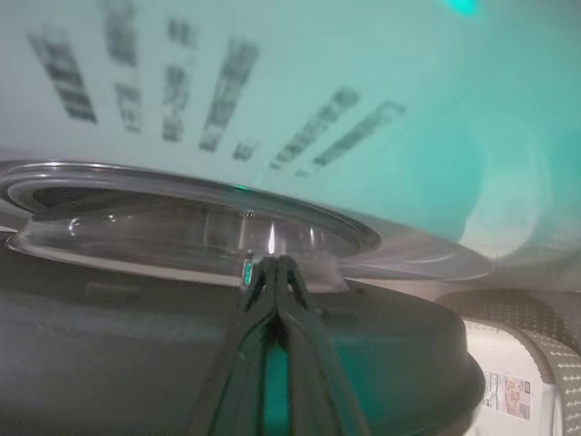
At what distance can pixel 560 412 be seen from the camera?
0.27 meters

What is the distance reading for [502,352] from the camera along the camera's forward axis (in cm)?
31.2

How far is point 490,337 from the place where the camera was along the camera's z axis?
0.32m

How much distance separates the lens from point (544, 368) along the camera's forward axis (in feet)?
0.92

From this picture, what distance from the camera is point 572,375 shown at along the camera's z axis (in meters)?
0.30

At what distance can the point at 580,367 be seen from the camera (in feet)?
1.08

